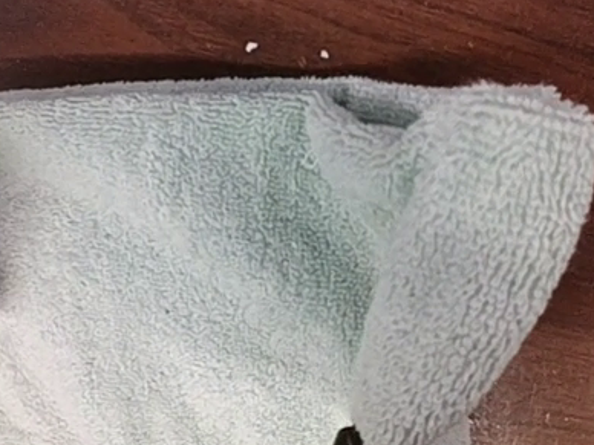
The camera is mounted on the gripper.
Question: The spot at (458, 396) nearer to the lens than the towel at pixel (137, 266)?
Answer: yep

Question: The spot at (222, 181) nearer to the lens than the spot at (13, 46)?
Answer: yep

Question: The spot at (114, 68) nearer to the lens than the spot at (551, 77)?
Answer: nope

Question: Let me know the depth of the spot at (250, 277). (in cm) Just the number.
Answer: 13.4

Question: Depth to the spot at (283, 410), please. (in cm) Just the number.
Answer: 13.8

